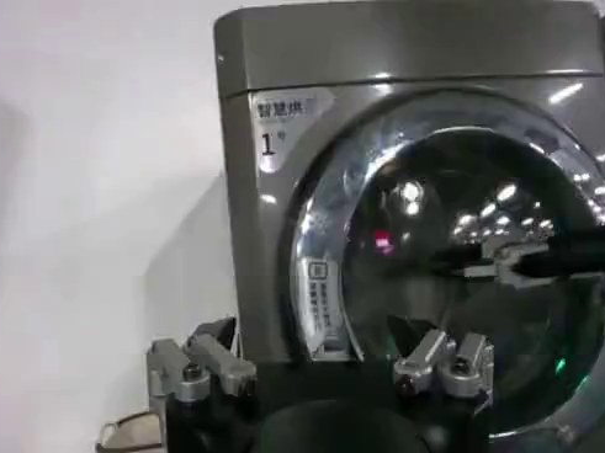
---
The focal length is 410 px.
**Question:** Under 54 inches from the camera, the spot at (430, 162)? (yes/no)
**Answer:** Yes

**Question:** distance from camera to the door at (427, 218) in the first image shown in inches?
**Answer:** Its depth is about 25.5 inches.

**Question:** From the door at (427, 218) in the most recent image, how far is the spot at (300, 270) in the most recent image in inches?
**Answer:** Straight line: 9.0 inches.

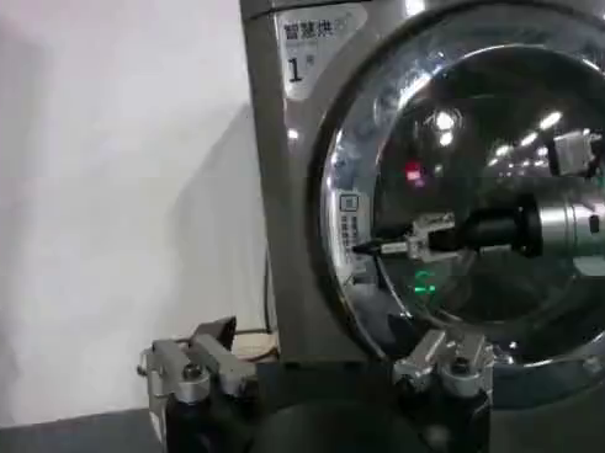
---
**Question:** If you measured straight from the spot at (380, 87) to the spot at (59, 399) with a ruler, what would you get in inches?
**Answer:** Straight line: 41.8 inches.

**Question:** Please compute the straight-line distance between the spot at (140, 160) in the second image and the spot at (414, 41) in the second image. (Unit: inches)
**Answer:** Around 30.8 inches, point to point.

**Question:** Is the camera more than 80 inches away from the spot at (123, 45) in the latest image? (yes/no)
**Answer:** No

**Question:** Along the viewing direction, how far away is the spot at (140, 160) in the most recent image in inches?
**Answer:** Maybe 42.6 inches.

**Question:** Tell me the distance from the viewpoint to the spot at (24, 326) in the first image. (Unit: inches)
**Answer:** Maybe 39.0 inches.

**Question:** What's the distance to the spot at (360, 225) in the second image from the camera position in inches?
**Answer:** Depth: 22.4 inches.

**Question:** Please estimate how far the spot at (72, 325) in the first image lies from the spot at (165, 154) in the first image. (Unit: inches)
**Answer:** 20.0 inches or so.

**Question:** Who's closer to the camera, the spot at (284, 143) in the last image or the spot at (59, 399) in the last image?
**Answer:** The nearer one is the spot at (284, 143) in the last image.

